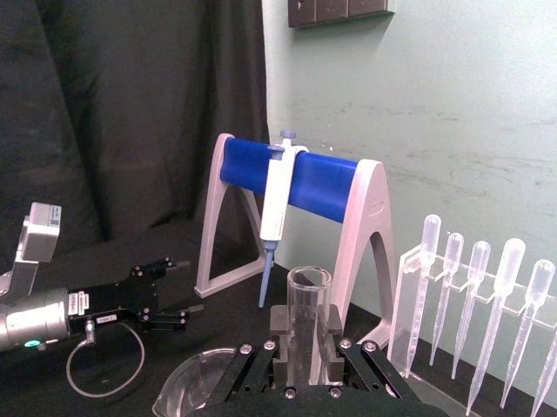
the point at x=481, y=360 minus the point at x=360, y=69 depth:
-436 millimetres.
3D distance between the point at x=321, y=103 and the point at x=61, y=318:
715 millimetres.
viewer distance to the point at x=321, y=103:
864 millimetres.
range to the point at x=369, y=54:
738 millimetres.
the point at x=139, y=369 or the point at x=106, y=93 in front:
The point at x=139, y=369.
